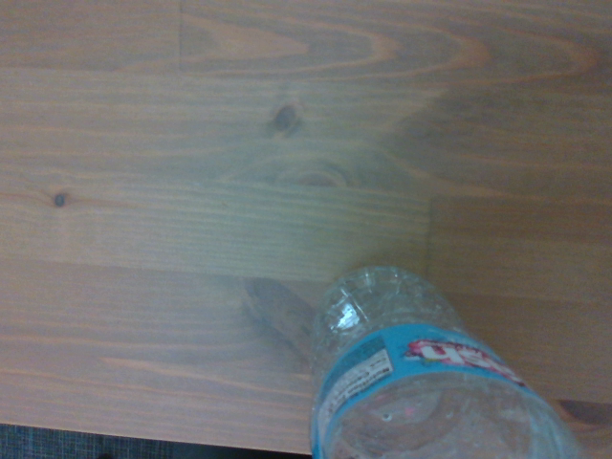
- How far is the point at column 239, row 279 from where the picture was taken in cm? A rough figure will do. Number only.
= 27
- Work out how far the point at column 185, row 176 is from the camera's viewpoint. Use cm. A rough figure will do. Number only.
= 27
- Say whether the point at column 73, row 179 is located less than 60 cm from the camera that shot this.
= Yes.
- Depth estimate for the point at column 179, row 408, please. Use cm. A rough figure will do. Number only.
= 29
- How far does the point at column 251, row 328 lie from the point of view of this shot in cm? A rough figure will do. Number only.
= 28
